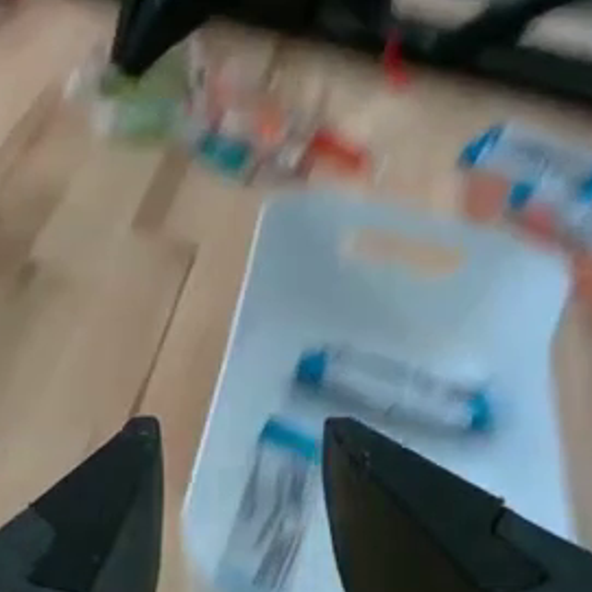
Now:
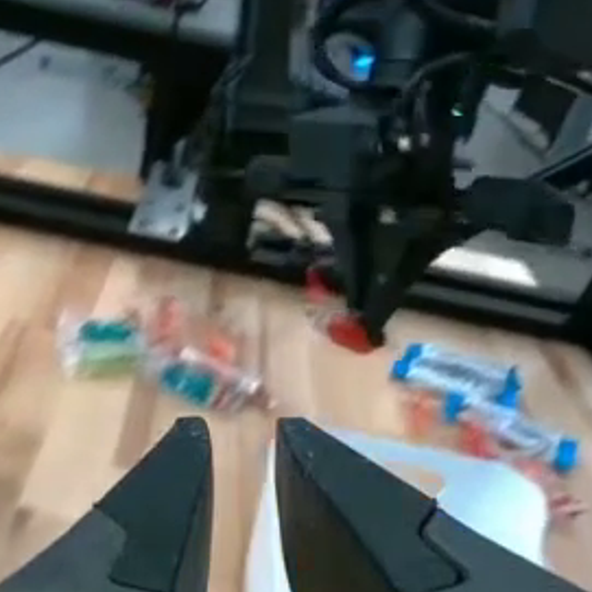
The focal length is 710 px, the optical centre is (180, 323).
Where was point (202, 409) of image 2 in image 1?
[235, 180]
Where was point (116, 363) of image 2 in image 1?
[149, 128]
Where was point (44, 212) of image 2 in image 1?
out of view
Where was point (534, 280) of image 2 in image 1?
out of view
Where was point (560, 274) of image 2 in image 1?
out of view
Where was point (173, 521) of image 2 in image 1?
on the gripper
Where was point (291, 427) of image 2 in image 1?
on the gripper
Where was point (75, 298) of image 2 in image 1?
hidden
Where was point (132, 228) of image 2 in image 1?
out of view
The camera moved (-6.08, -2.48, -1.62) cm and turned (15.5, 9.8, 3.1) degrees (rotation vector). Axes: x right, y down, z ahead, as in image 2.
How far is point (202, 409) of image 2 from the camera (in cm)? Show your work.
Same point in image 1: (235, 180)
Lens distortion: small
Without the rotation = (235, 180) rotated by (-15.5, -9.8, -3.1) degrees = (110, 375)
Disparity in x = 110 − 202 = -92 px
Pixels from centre = 110 − 180 = -70 px
Depth = (focal length × move right − pixels from centre × move ahead) ÷ disparity = (710 × (-6.08) − (-70) × (-1.62)) ÷ (-92) = (-4316.8 − 113.4) ÷ (-92) = -4430.2 ÷ (-92) = 48.2 cm
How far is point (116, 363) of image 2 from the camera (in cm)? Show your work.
Same point in image 1: (149, 128)
Lens distortion: small
Without the rotation = (149, 128) rotated by (-15.5, -9.8, -3.1) degrees = (23, 328)
Disparity in x = 23 − 116 = -93 px
Pixels from centre = 23 − 180 = -157 px
Depth = (focal length × move right − pixels from centre × move ahead) ÷ disparity = (710 × (-6.08) − (-157) × (-1.62)) ÷ (-93) = (-4316.8 − 254.34) ÷ (-93) = -4571.14 ÷ (-93) = 49.2 cm
